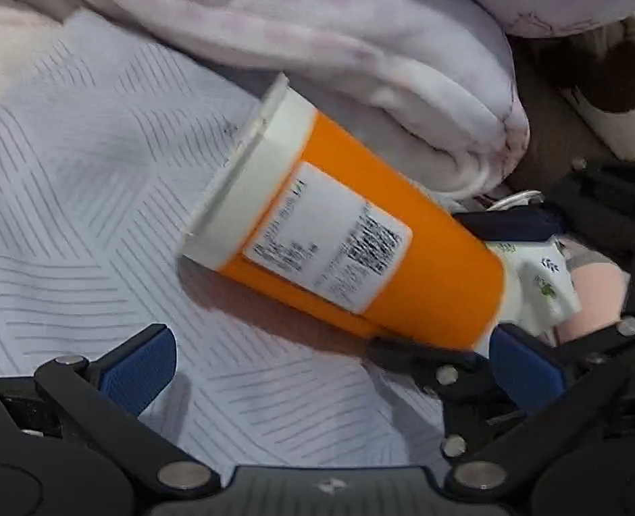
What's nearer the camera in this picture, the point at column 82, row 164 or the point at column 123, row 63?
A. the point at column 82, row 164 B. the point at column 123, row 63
A

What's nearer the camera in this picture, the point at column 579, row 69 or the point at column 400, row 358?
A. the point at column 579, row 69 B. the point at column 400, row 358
B

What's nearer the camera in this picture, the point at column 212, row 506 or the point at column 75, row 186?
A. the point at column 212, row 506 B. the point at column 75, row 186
A

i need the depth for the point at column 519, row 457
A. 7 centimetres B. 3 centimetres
A

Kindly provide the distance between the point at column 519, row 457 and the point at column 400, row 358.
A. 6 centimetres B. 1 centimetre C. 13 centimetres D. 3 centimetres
C

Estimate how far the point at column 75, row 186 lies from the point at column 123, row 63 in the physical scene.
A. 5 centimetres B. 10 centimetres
B

